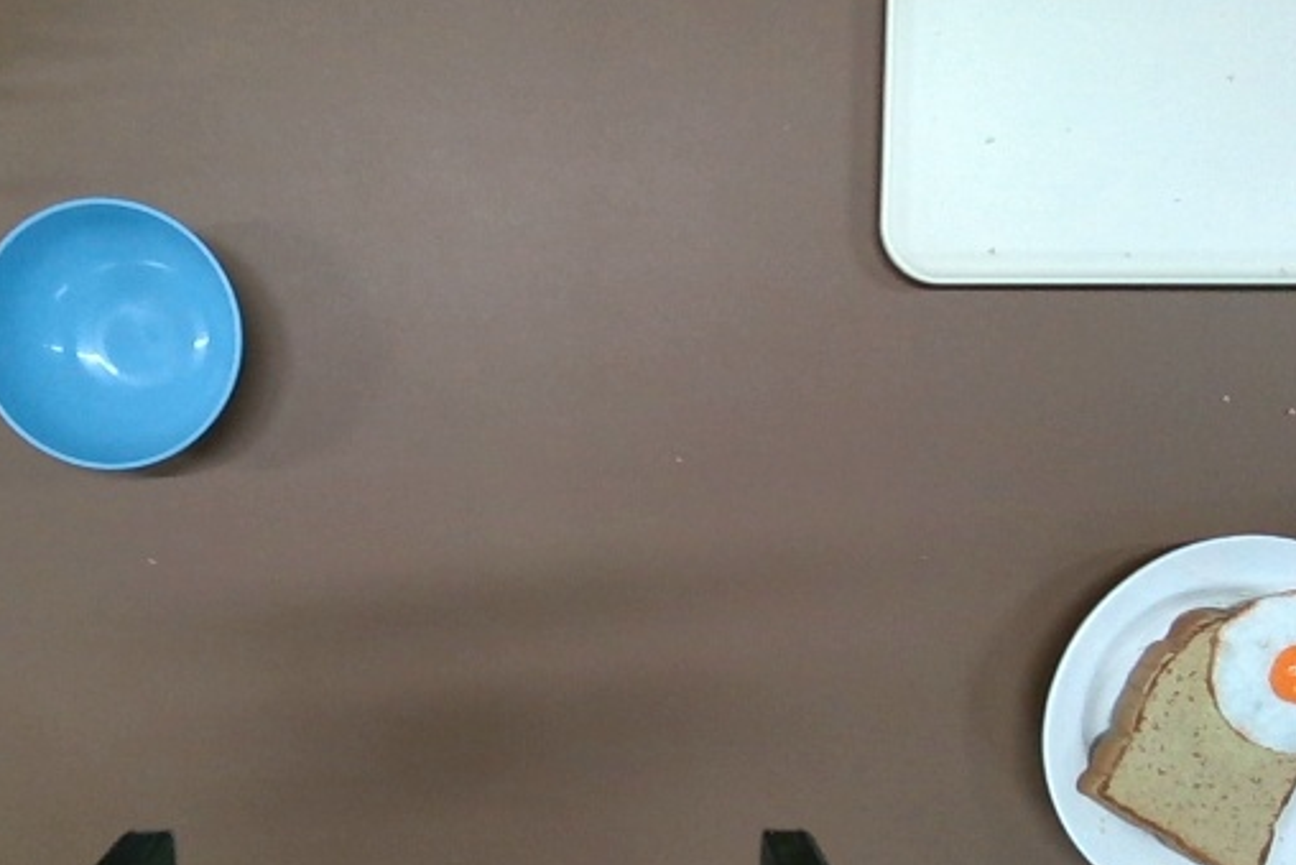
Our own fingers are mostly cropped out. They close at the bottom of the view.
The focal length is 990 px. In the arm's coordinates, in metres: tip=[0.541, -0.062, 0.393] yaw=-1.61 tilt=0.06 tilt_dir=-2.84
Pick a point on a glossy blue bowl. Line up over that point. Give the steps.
Glossy blue bowl: at (103, 312)
Spot straight below the gripper: (501, 489)
Error right in the image ≈ -0.210 m
Error up in the image ≈ 0.103 m
Image right, in the arm's axes = (cos(yaw), sin(yaw)) = (cos(-1.61), sin(-1.61)) = (-0.039, -0.999)
Image up, in the arm's axes = (-sin(yaw), cos(yaw)) = (0.999, -0.039)
Move = error right × image right + error up × image up = -0.210 × (-0.039, -0.999) + 0.103 × (0.999, -0.039) = (0.111, 0.206) m
Target = tip + move = (0.541, -0.062) + (0.111, 0.206) = (0.652, 0.144) m
Length of the move = √(0.111² + 0.206²) = 0.234 m
Lined up before moving (within 0.02 m)? 0.234 ≥ 0.02, so no
